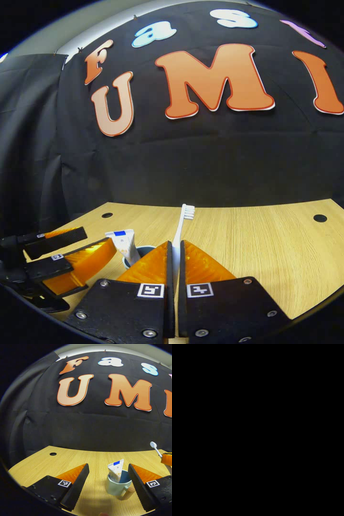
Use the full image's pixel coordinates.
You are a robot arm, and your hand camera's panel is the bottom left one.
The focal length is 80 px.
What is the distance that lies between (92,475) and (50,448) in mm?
488

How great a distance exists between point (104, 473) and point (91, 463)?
0.122 meters

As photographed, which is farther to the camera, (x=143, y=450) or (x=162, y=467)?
(x=143, y=450)

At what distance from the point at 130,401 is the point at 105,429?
1.036 ft

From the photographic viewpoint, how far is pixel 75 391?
1.807ft

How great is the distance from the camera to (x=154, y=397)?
0.400 metres

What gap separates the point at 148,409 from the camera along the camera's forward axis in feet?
1.440

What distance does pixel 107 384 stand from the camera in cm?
48.5

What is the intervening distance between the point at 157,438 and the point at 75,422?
2.423ft

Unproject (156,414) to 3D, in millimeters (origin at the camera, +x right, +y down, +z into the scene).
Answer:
(570, -157, 418)

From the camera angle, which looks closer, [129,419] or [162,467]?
[162,467]

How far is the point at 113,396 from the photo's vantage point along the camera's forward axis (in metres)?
0.493

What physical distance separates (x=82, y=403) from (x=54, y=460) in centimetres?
50.1

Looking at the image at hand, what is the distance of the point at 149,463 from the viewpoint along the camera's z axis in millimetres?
311

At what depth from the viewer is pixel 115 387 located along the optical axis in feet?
1.556

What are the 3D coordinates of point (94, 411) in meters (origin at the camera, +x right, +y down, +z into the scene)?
(0.056, -0.155, 0.547)

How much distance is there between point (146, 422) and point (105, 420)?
1.117 feet

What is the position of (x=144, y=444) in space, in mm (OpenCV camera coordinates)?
(481, 144, 499)

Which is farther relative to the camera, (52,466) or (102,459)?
(102,459)

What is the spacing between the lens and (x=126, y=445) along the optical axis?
1.757ft

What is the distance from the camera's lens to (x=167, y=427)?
39.9 centimetres
